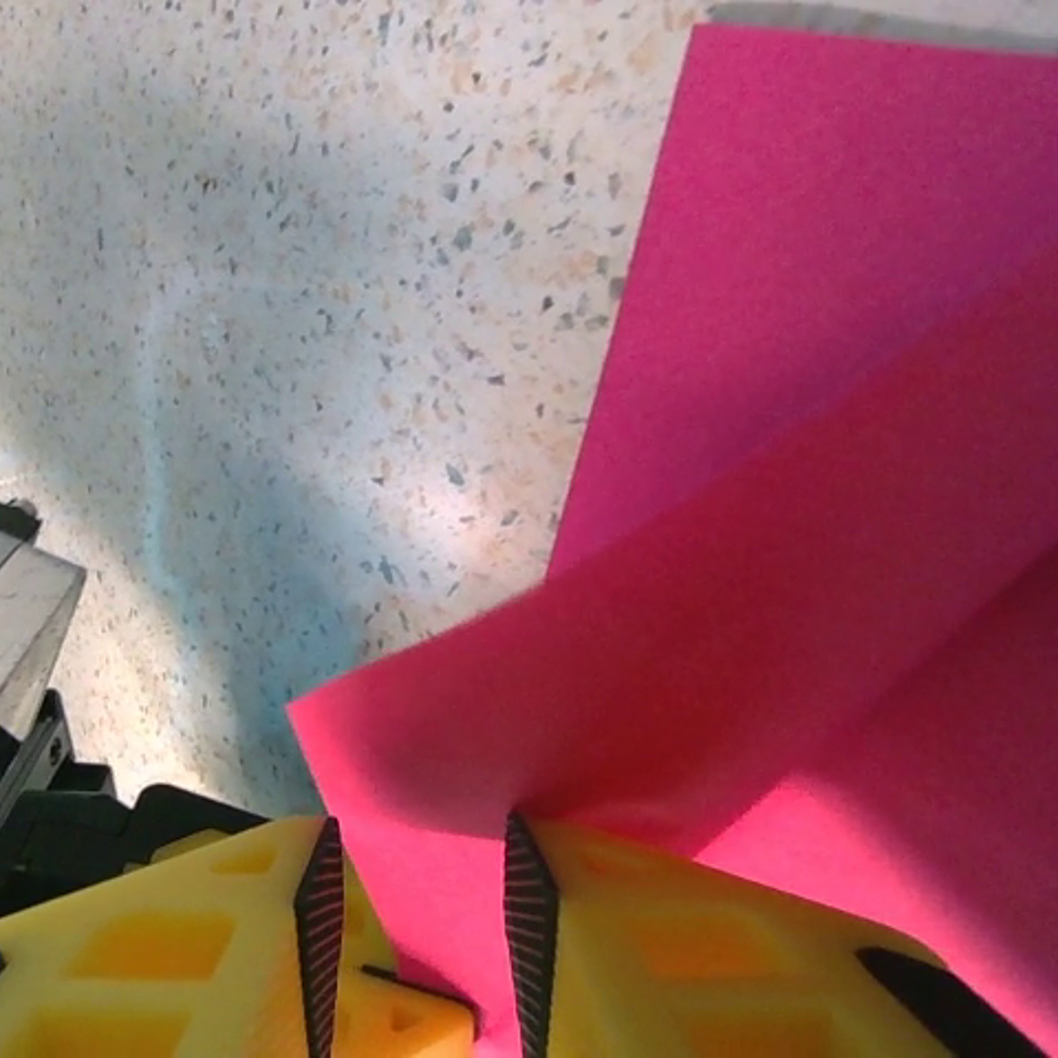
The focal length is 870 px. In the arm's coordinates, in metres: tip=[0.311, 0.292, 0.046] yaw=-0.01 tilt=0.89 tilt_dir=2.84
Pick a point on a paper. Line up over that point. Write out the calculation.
Paper: pixel (851, 428)
Spot straight below the gripper: (466, 837)
Offset right in the picture ≈ 0.032 m
Offset up in the picture ≈ 0.047 m
Picture right, in the arm's axes = (cos(yaw), sin(yaw)) = (cos(-0.01), sin(-0.01)) = (1.000, -0.010)
Picture up, in the arm's axes = (-sin(yaw), cos(yaw)) = (0.010, 1.000)
Move = offset right · picture right + offset up · picture up = 0.032 · (1.000, -0.010) + 0.047 · (0.010, 1.000) = (0.032, 0.047) m
New position = tip + move = (0.311, 0.292) + (0.032, 0.047) = (0.343, 0.339) m
Distance to move = √(0.032² + 0.047²) = 0.057 m
Lined up before the move (within 0.02 m)? 0.057 ≥ 0.02, so no
